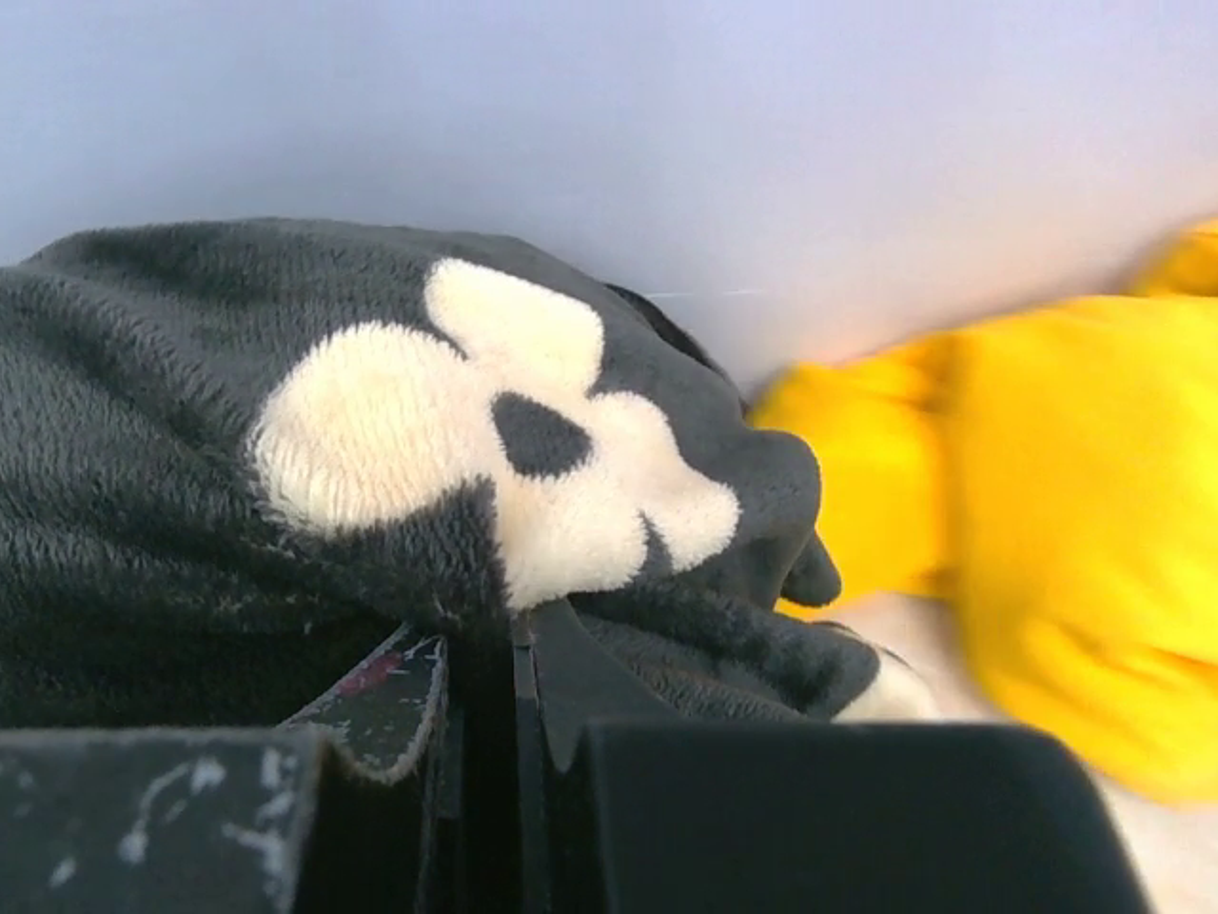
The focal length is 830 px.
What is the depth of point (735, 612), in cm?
15.0
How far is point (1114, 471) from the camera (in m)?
0.322
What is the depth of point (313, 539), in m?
0.109
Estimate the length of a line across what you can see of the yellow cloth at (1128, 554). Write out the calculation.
Actual size: about 21.7 cm
Edges: (1041, 306), (1215, 800)
Size in pixels = sqrt((1215 - 1041)^2 + (800 - 306)^2) = 524 px
